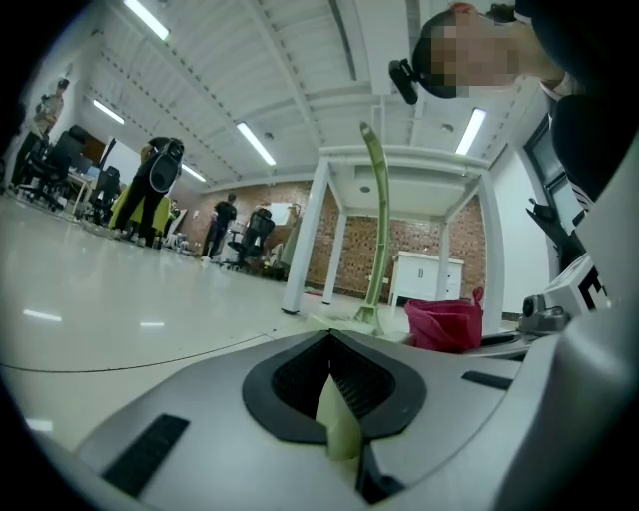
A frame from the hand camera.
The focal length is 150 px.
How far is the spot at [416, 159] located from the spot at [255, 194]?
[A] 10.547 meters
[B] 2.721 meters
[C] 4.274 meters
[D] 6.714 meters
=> C
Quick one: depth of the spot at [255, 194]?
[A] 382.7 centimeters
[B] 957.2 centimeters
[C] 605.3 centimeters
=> A
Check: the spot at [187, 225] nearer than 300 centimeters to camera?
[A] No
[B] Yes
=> A
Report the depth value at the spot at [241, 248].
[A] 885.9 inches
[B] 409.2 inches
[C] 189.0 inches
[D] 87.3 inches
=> D
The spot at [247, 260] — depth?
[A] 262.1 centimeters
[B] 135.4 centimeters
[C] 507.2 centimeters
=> A
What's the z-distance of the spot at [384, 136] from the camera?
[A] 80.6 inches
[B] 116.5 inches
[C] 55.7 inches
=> A
